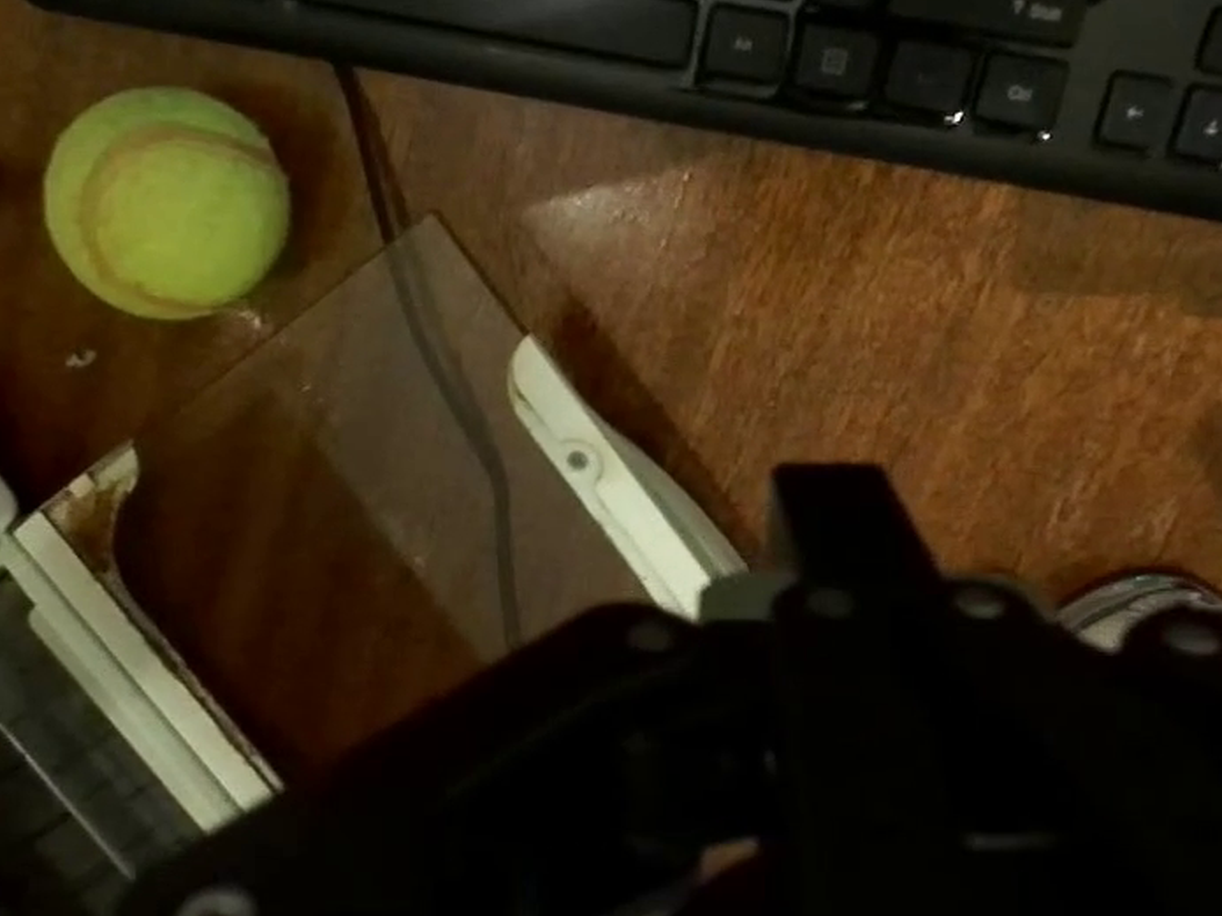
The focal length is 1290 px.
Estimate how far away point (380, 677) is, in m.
0.427
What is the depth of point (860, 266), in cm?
36.3
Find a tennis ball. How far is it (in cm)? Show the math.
Position in the image: (167, 185)
Opposite edges: (46, 203), (289, 203)
Size in pixels = 289 - 46 = 243 px
Actual size ≈ 6.2 cm
Distance from the camera = focal length * actual size / size in pixels = 1290 * 6.2 / 243 = 32.9 cm
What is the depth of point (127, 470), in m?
0.391
